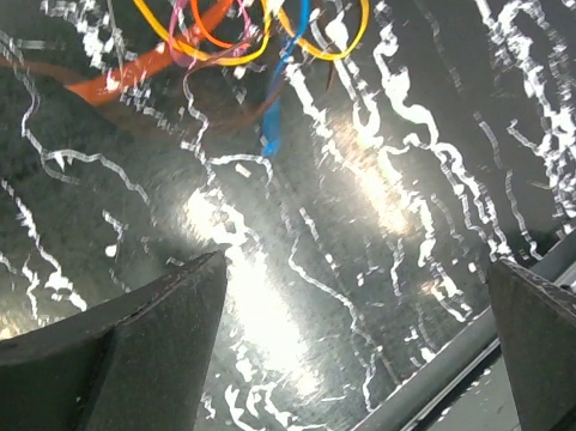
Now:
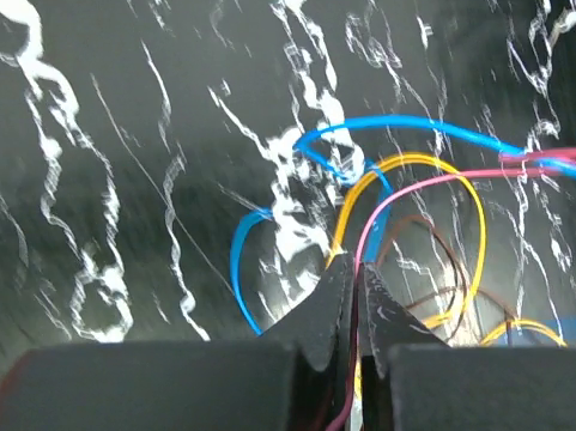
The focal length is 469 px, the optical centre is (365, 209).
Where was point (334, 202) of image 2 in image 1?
out of view
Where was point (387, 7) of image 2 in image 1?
out of view
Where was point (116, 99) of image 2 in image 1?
out of view
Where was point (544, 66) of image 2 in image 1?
out of view
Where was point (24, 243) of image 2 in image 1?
out of view
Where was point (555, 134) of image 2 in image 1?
out of view
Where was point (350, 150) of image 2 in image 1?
out of view
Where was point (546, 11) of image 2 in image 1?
out of view
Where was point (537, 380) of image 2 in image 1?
on the gripper
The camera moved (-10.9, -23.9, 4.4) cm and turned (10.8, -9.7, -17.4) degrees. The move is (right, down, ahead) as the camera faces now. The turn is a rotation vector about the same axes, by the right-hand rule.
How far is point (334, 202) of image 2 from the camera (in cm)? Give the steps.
Match in image 1: out of view, so can't triangulate
Estimated depth: about 26.2 cm
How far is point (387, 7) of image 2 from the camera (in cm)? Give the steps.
Match in image 1: out of view, so can't triangulate
Estimated depth: about 28.3 cm
